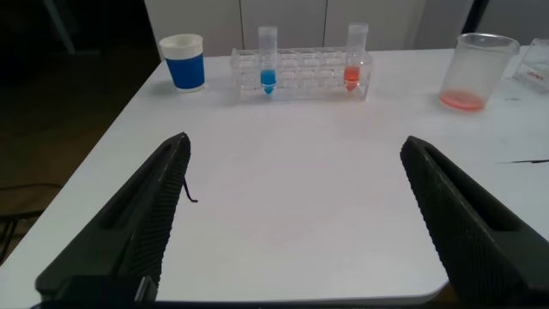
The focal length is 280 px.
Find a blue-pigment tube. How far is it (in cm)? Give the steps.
Location: (268, 30)
Endpoints: (268, 27), (268, 93)
Size in the image = 93 - 27 = 66 px
Actual size ≈ 10.9 cm
Distance = focal length · actual size / size in the image = 280 · 10.9 / 66 = 46.2 cm
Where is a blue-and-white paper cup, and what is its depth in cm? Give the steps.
Location: (182, 45)
Endpoints: (181, 34), (183, 91)
Size in the image = √((183 - 181)² + (91 - 34)²) = 57 px
Actual size ≈ 10.8 cm
Distance = focal length · actual size / size in the image = 280 · 10.8 / 57 = 53.1 cm
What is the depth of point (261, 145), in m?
0.401
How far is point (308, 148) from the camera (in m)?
0.394
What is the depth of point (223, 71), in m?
0.610
